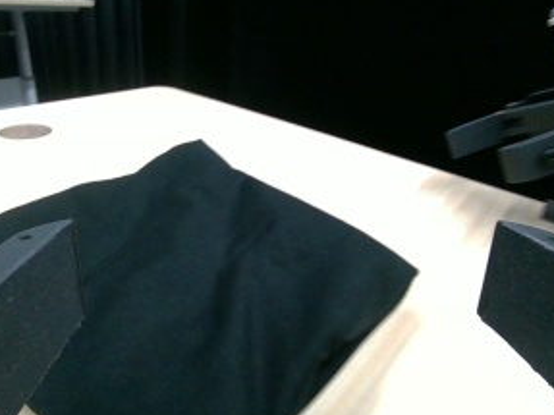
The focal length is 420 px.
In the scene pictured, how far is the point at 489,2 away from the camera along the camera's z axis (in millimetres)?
1010

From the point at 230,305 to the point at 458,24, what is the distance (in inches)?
44.05

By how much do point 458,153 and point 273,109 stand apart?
48.27 inches

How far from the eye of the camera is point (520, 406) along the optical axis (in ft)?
0.600

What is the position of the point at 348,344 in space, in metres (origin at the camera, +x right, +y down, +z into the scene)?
(0.033, 0.065, 0.200)

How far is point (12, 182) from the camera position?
0.305m

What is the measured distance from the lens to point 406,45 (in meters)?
1.157

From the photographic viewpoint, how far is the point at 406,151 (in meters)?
1.243

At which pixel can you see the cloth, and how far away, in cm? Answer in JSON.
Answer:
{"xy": [201, 294], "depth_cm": 18.4}

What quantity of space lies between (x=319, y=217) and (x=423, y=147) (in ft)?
3.481

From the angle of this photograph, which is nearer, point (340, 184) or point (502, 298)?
point (502, 298)

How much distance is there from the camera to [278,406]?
0.462 feet

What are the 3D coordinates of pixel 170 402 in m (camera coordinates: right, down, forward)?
(-0.036, 0.066, 0.139)

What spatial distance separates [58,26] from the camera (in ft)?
6.782

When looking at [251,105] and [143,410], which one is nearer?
[143,410]

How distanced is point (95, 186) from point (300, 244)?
154 mm

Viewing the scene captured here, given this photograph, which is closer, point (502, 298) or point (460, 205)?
point (502, 298)

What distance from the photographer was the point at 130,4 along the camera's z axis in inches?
86.78
